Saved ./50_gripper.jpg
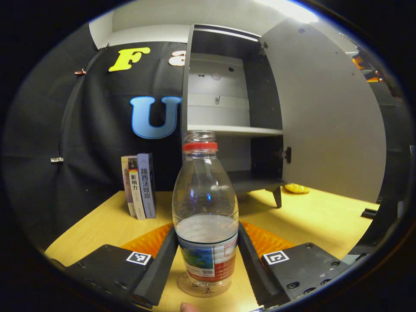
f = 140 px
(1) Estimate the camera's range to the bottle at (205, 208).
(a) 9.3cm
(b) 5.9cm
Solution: a
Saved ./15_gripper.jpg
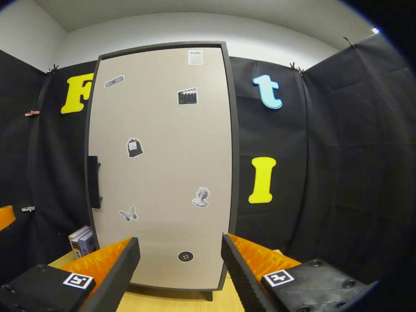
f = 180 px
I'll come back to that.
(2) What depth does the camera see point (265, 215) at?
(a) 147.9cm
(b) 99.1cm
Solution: b
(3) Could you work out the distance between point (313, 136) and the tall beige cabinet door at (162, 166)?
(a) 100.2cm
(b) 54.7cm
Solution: a
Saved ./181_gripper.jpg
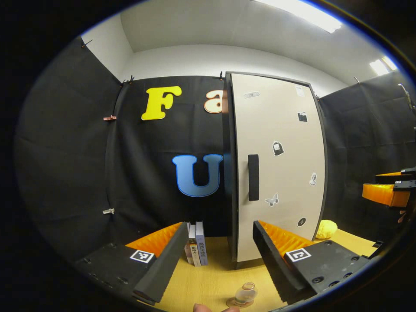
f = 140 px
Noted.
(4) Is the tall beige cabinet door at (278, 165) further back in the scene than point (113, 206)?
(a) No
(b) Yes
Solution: a
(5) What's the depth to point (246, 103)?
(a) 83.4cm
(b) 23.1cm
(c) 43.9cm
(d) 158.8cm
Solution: c
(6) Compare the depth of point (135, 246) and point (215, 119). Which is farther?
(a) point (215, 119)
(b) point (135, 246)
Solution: a
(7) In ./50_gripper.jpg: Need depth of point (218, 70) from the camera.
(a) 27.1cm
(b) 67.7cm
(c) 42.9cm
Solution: b
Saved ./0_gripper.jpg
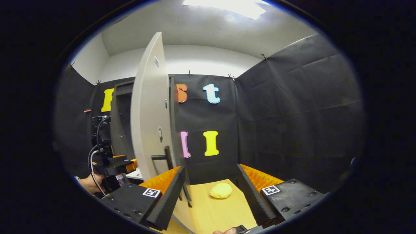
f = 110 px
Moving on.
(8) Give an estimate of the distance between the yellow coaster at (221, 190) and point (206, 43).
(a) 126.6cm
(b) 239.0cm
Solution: b
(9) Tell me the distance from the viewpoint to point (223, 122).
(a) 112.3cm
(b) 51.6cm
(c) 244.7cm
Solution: a
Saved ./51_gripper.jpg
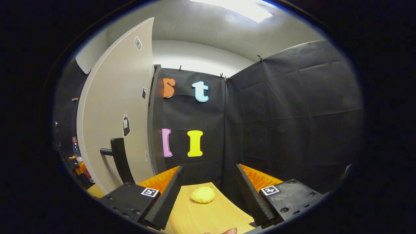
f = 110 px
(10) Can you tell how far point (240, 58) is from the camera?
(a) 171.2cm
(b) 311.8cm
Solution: a
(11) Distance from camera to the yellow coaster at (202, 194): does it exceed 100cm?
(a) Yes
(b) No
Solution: b
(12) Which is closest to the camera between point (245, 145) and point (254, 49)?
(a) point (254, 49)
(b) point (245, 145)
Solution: b
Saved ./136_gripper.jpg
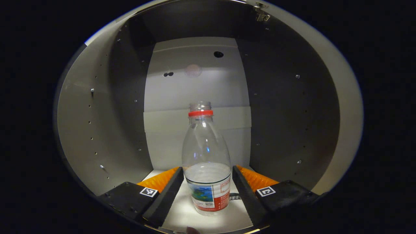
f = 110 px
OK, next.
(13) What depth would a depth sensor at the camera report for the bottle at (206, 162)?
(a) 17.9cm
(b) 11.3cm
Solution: b
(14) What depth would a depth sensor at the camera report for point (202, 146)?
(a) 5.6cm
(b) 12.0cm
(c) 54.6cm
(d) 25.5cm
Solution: b
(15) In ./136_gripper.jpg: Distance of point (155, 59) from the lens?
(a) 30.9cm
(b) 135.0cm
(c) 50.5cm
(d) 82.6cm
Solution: a
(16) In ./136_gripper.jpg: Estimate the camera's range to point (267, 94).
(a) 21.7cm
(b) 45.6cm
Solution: a
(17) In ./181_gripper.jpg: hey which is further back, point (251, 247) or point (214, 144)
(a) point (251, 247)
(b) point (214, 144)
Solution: b
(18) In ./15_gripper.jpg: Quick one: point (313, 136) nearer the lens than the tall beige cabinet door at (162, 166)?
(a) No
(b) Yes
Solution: a
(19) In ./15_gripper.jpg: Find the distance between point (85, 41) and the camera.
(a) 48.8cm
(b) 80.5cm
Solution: b
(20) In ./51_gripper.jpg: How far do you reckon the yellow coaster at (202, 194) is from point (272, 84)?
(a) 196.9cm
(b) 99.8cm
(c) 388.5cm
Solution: b
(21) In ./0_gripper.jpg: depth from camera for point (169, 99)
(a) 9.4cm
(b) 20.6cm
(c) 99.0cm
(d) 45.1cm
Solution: d
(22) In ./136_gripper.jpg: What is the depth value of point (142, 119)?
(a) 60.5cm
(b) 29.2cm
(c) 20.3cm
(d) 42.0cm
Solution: b
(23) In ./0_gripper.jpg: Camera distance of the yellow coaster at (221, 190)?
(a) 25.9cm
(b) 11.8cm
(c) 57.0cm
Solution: c
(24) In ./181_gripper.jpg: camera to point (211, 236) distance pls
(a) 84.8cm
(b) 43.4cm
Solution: a
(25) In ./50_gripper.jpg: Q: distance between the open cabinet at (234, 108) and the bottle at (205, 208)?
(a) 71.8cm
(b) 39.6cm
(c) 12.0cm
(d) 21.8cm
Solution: a
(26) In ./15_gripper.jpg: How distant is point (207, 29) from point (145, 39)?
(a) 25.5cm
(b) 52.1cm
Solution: b
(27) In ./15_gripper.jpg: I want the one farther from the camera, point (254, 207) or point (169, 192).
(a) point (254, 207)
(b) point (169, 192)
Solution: a
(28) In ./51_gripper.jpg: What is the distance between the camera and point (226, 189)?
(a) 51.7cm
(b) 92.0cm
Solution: b
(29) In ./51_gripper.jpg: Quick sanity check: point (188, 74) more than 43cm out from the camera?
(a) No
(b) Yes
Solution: b
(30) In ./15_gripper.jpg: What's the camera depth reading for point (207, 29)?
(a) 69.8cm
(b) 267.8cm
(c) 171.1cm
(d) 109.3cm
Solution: d
